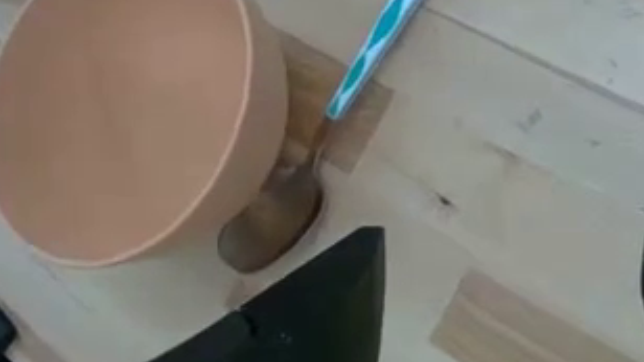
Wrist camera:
**If you measured straight from the teal-and-white handle near (394, 17) to the spot at (274, 344) with a ruler, what would you get? Tell me briefly.**
roughly 27.0 cm

**If you measured straight from the spot at (471, 7) to the spot at (26, 314) with a ruler, what would you get? Tell me briefly.**
roughly 30.0 cm

**If you measured straight from the spot at (352, 319) to the spot at (147, 323) with a ruler, what would you get? Tell me briefly.**
roughly 31.1 cm

**If you measured straight from the spot at (272, 210) to the spot at (421, 340) with a ruler, what would you get? Tell me briefly.**
roughly 9.2 cm

**The teal-and-white handle near (394, 17) — depth? Tell me briefly.**
Maybe 32.0 cm.

**Guess how far the spot at (272, 210) is from the lens. Tell me briefly.**
Maybe 33.0 cm.

**please estimate depth for the spot at (274, 344)
Tell me briefly.**
7.0 cm.

